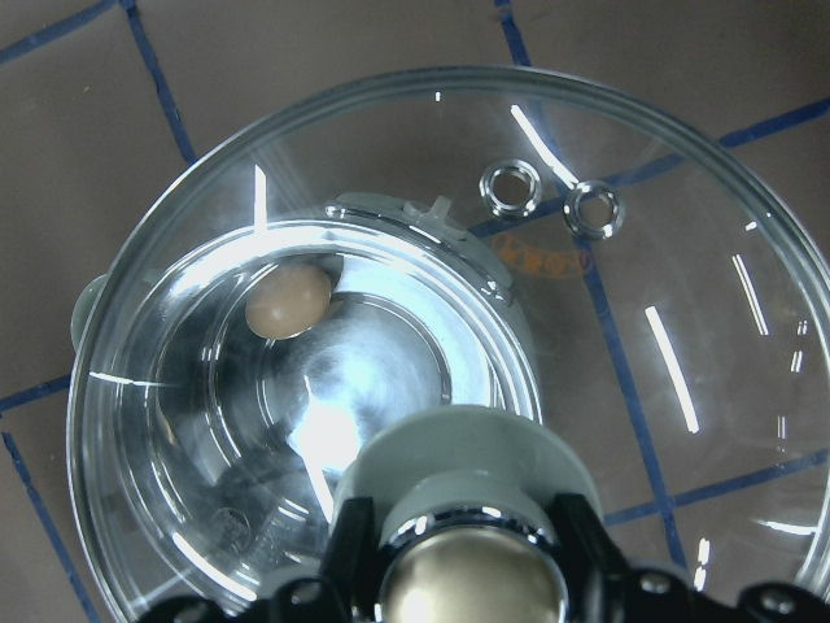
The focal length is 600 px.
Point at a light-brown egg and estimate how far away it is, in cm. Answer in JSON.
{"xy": [289, 299], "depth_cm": 36.8}
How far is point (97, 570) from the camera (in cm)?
19.4
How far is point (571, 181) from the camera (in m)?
0.391
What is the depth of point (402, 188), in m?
0.397
